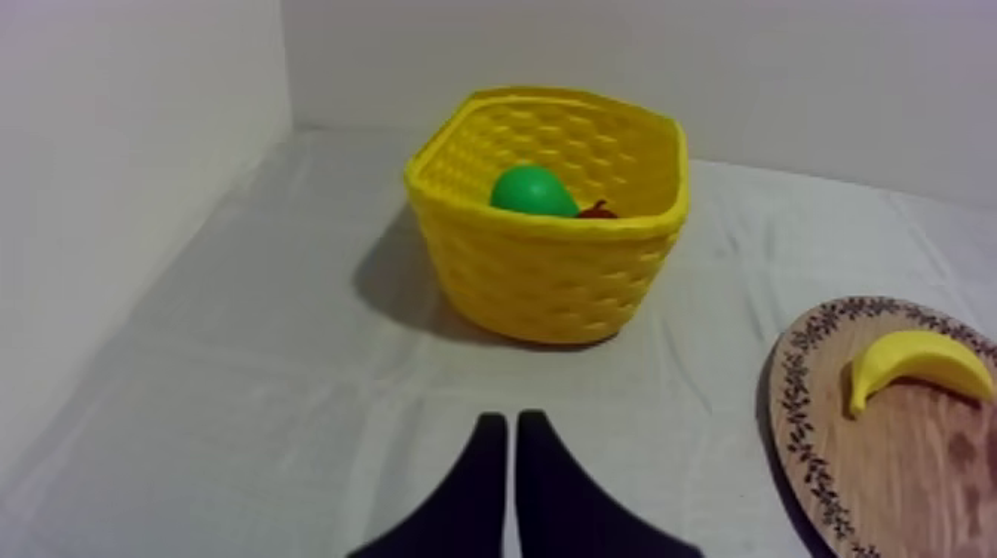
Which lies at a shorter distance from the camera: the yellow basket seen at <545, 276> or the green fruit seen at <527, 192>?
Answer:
the yellow basket
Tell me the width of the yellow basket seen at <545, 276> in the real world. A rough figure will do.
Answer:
approx. 166 millimetres
